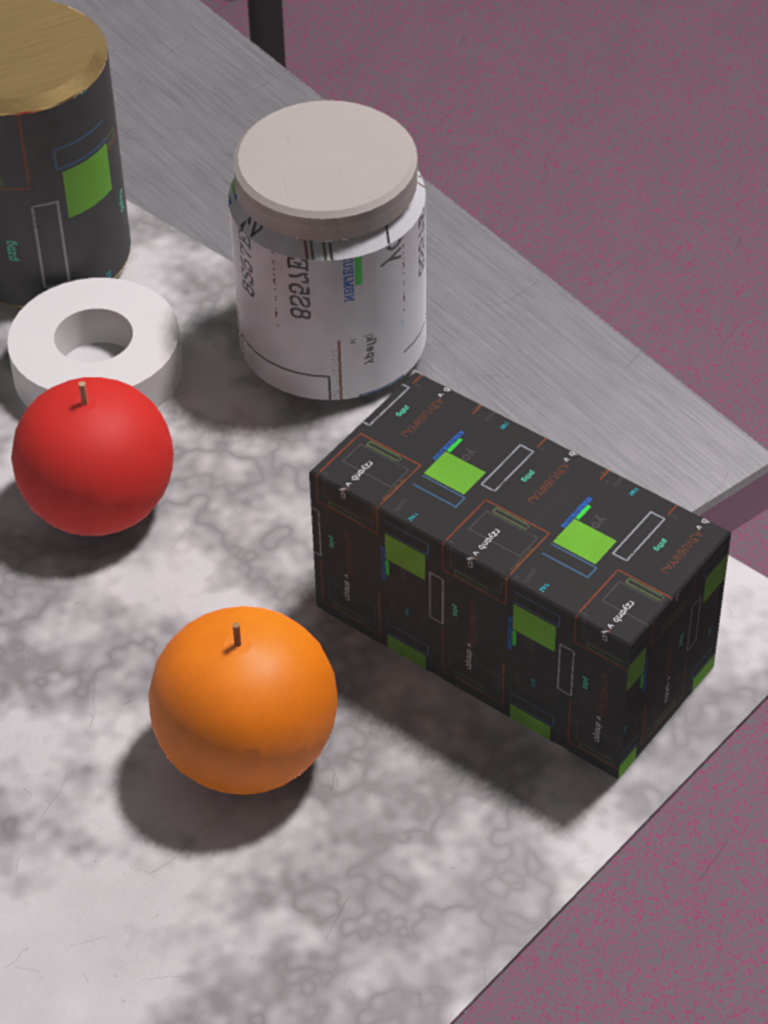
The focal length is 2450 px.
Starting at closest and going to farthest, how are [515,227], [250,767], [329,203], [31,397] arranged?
1. [250,767]
2. [329,203]
3. [31,397]
4. [515,227]

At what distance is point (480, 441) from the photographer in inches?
34.12

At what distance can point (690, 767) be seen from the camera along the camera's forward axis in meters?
0.860

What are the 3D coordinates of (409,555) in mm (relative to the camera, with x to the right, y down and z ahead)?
(9, 15, 851)

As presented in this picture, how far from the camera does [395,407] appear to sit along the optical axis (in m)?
0.879

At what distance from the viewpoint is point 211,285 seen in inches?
40.77

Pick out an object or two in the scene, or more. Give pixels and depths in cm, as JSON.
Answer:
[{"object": "jar", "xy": [329, 249], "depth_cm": 92.5}]

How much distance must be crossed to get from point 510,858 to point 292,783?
0.082 metres

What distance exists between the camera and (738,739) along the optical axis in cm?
177.1

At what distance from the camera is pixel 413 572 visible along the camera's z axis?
856mm

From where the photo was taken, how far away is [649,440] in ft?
3.192

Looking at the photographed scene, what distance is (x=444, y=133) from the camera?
2.248m

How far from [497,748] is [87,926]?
0.516 feet

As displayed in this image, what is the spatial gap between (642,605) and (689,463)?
0.162 m

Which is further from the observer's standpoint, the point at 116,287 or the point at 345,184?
the point at 116,287

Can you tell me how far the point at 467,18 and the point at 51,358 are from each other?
1.464 metres

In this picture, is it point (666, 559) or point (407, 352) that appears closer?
point (666, 559)

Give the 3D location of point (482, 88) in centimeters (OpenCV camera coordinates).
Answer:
(9.2, -39.6, 229.2)
